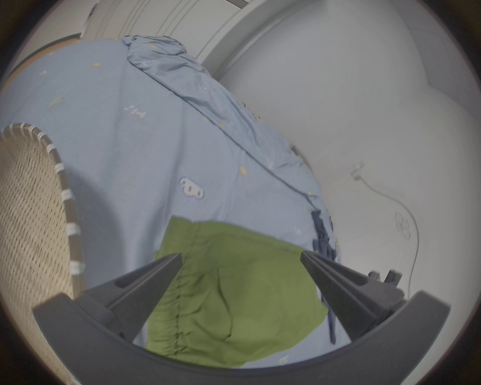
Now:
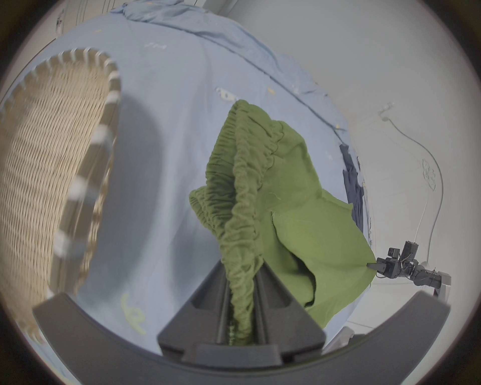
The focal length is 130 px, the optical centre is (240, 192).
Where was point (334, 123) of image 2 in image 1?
[307, 191]
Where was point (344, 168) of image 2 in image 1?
[315, 237]
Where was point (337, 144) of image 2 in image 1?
[308, 212]
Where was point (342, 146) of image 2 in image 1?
[314, 212]
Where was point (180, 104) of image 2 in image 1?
[137, 207]
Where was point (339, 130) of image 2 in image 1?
[311, 197]
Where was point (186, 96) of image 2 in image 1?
[145, 195]
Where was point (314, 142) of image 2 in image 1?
[282, 222]
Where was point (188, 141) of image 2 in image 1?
[140, 256]
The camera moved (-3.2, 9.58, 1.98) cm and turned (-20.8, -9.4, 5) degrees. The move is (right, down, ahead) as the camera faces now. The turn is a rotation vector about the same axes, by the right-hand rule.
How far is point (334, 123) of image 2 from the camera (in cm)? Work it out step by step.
Match in image 1: (307, 191)
Lens distortion: too large to triangulate
Depth ≈ 56.4 cm
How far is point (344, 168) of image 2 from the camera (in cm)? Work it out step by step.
Match in image 1: (315, 237)
Lens distortion: too large to triangulate
Depth ≈ 52.2 cm
